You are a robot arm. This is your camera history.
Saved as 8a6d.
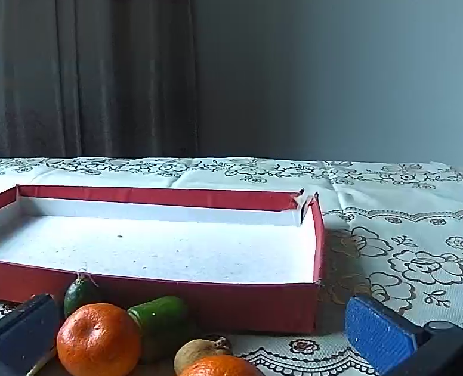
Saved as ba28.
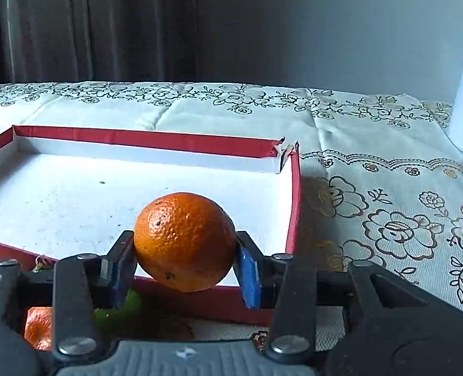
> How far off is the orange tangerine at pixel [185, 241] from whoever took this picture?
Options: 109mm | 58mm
109mm
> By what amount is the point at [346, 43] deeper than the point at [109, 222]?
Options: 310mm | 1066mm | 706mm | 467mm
706mm
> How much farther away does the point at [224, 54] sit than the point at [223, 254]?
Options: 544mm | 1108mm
1108mm
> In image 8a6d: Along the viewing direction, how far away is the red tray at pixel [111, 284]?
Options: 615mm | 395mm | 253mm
253mm
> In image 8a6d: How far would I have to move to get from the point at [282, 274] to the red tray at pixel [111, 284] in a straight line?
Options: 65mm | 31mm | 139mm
139mm
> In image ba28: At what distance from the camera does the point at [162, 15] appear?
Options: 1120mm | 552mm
1120mm
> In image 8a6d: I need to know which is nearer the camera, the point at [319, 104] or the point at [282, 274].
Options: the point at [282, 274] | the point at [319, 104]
the point at [282, 274]
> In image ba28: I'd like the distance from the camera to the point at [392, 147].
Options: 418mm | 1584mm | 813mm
418mm
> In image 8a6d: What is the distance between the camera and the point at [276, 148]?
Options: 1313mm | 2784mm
1313mm
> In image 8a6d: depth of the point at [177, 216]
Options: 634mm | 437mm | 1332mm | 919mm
437mm
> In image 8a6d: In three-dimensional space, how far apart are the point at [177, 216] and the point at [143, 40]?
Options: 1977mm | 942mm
942mm
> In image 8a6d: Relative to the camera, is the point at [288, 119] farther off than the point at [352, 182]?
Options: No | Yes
Yes
